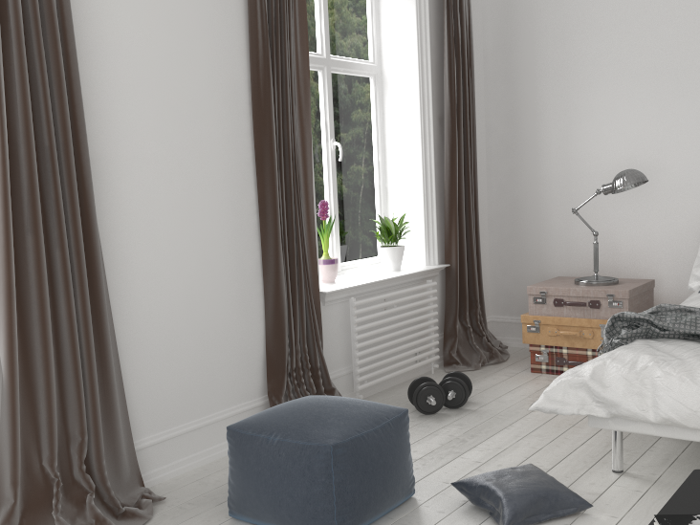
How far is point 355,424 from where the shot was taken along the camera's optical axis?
121 inches

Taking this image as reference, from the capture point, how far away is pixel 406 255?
5604 millimetres

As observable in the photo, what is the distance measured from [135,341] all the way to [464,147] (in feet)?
9.33

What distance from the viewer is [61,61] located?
311cm

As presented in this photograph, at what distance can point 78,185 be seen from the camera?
3.23 m

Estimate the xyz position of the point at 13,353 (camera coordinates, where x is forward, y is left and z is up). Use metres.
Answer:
(2.97, 1.15, -0.31)

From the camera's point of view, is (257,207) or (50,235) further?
(257,207)

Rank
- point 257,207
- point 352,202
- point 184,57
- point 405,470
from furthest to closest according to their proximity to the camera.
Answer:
point 352,202 → point 257,207 → point 184,57 → point 405,470

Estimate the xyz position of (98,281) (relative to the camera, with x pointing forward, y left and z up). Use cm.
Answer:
(328, 95, -7)

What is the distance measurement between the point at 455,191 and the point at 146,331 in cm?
254

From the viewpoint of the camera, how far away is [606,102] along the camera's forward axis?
5.53 m

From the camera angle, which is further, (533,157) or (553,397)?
(533,157)

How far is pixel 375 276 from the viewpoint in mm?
5052

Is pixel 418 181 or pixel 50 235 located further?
pixel 418 181

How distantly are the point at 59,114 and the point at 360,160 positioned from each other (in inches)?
102

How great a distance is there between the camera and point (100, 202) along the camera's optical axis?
3445mm

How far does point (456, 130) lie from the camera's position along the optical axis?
5489mm

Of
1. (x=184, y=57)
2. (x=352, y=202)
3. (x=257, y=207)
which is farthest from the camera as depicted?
(x=352, y=202)

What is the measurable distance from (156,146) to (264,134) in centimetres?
62

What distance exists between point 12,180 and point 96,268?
442 mm

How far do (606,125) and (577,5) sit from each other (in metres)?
0.82

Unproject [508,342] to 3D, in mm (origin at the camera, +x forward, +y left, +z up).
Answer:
(6122, -1155, -586)

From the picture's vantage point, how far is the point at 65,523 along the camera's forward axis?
3.03 m
